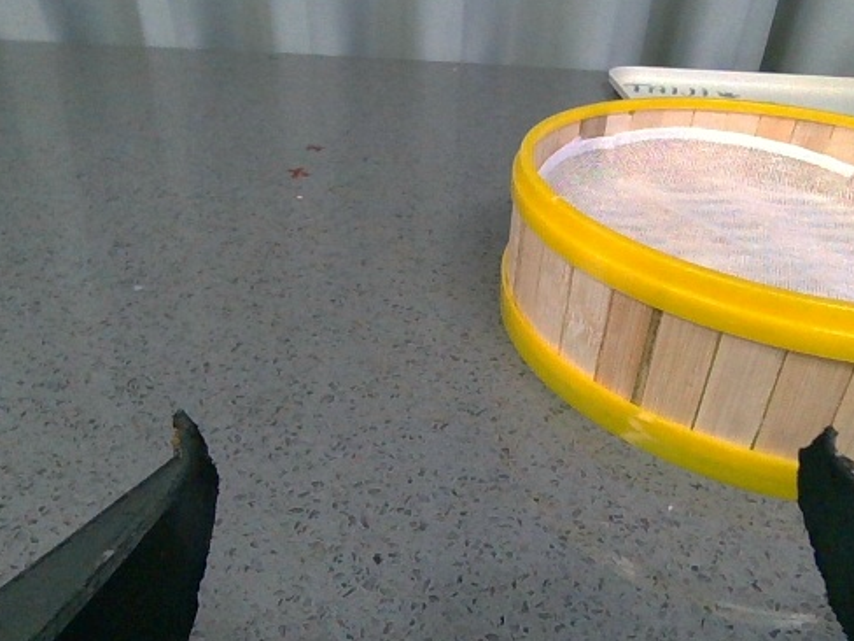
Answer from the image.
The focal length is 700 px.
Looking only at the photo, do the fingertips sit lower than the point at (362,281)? Yes.
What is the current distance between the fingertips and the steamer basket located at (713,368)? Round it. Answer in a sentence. The fingertips are 13 centimetres from the steamer basket.
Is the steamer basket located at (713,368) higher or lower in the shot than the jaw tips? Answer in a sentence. In the shot, the steamer basket located at (713,368) appears higher than the jaw tips.
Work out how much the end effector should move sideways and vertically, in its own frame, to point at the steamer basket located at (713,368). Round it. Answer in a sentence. It's 7 centimetres to the right and 4 centimetres down in the gripper's frame.
